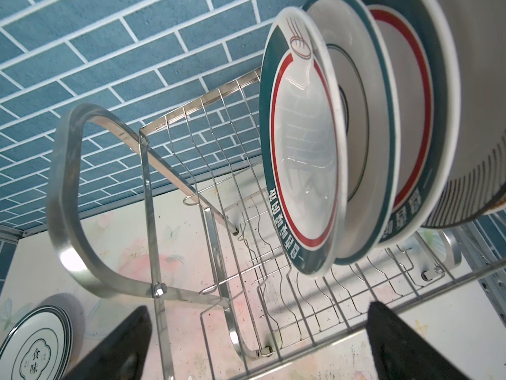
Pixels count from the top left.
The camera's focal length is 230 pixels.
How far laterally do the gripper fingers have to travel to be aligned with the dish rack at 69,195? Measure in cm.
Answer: 11.8 cm left
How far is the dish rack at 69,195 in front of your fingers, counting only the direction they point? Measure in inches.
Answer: approximately 2.5 in
